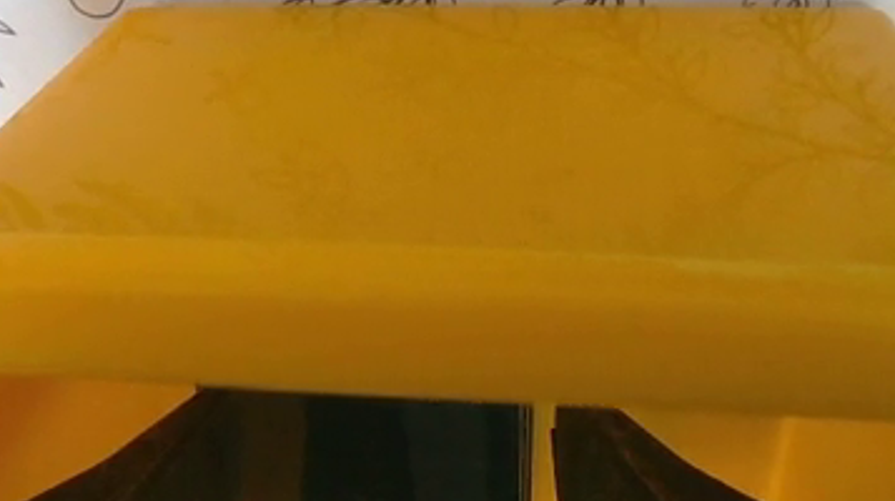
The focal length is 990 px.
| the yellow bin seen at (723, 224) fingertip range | 7.9 centimeters |
